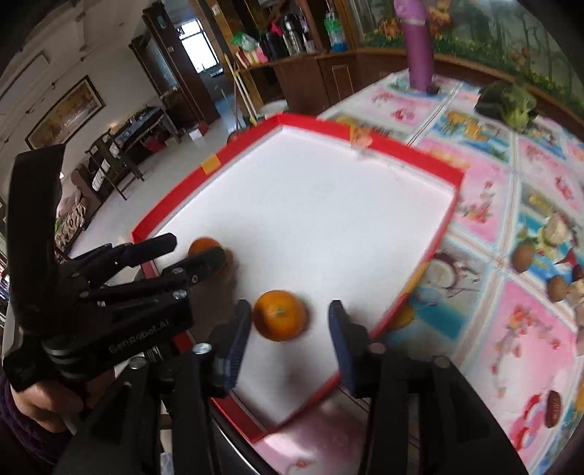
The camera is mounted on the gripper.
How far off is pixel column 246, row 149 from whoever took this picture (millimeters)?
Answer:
283 millimeters
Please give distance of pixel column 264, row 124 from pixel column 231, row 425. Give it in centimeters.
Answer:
33.6 centimeters
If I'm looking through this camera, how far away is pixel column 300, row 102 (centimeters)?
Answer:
138.3 centimeters
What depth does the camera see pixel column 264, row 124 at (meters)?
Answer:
0.280 meters
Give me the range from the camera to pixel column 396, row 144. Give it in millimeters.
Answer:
189 millimeters
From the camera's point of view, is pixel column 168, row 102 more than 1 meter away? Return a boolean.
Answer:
True
